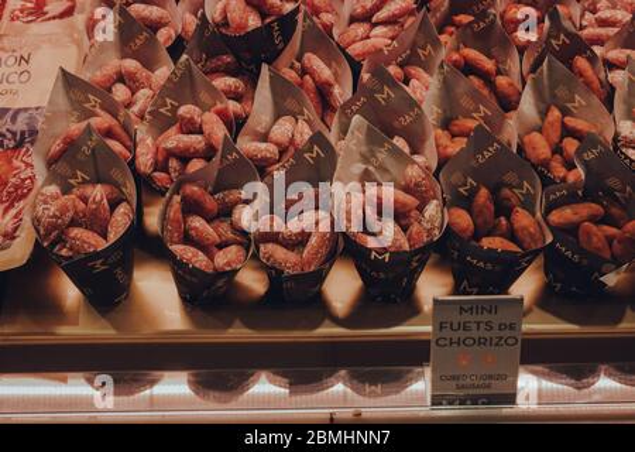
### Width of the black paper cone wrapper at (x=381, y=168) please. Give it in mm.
102 millimetres

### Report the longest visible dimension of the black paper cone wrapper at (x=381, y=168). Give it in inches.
7.5 inches

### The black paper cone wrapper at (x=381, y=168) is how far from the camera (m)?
1.322 metres

